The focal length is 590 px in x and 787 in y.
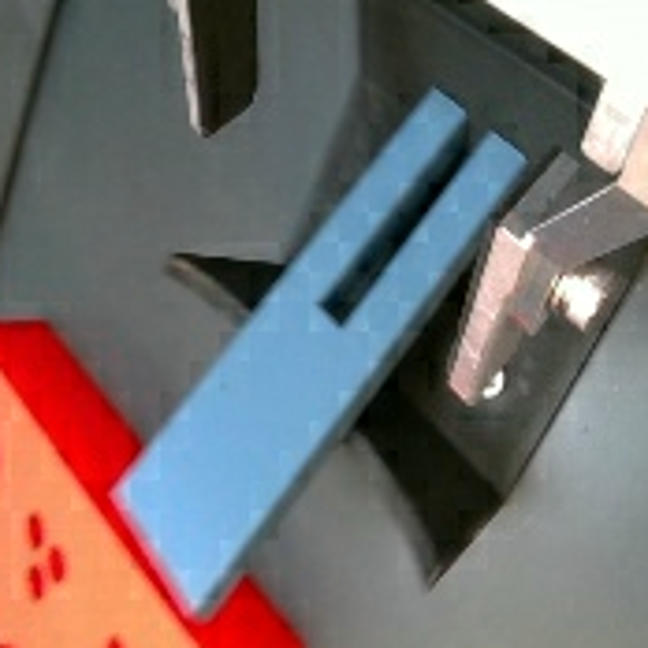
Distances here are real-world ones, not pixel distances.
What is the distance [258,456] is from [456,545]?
0.197ft

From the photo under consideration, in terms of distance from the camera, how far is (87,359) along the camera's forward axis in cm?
34.2

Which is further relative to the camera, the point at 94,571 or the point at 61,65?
the point at 61,65

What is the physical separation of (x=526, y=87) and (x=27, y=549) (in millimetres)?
281

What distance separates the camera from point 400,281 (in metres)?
0.19

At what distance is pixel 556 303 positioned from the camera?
19.7 centimetres

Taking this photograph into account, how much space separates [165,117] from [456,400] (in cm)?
18.9

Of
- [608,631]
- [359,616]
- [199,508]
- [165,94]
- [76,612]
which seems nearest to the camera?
[199,508]

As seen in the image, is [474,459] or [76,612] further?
[76,612]

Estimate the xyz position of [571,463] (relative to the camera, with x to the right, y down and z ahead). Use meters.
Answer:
(0.087, 0.037, 0.208)

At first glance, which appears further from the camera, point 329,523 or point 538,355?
point 329,523

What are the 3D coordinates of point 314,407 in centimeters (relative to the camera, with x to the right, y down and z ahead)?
(-0.3, 1.9, 17.5)

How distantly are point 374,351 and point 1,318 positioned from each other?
314 millimetres

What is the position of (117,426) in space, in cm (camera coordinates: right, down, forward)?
(-11.5, 4.3, 31.8)

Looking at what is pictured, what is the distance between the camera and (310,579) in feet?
0.86

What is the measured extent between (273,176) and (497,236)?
173 mm

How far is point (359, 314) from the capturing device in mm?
184

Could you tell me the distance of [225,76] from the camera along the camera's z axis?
139 millimetres

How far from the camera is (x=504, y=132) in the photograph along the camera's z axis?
0.20 meters

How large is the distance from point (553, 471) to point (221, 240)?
6.65 inches

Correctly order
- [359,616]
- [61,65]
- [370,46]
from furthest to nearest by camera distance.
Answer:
[61,65]
[359,616]
[370,46]

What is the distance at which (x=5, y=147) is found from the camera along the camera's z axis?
14.35 inches

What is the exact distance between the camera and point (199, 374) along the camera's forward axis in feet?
0.97
